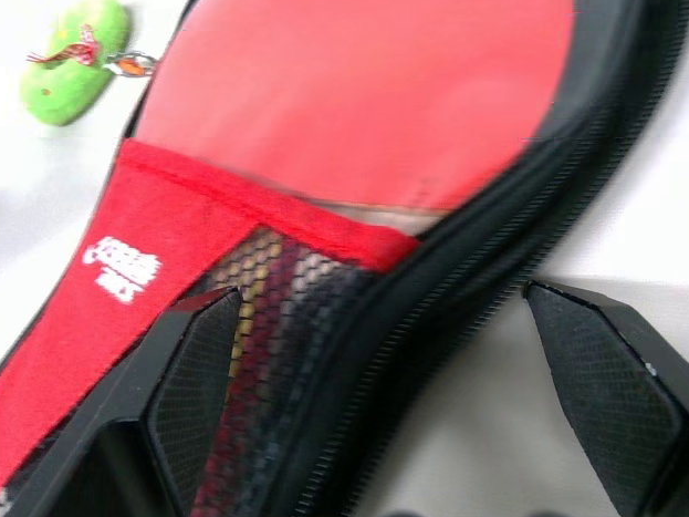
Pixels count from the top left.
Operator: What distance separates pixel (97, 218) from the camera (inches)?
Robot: Close to 5.8 in.
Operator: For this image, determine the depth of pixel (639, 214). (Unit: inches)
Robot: The camera is 4.0 in from pixel (639, 214).
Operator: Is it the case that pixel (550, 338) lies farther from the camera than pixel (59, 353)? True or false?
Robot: false
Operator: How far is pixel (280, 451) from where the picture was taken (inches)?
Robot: Maybe 3.6 in.
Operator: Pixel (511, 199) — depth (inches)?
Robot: That's 3.9 in.
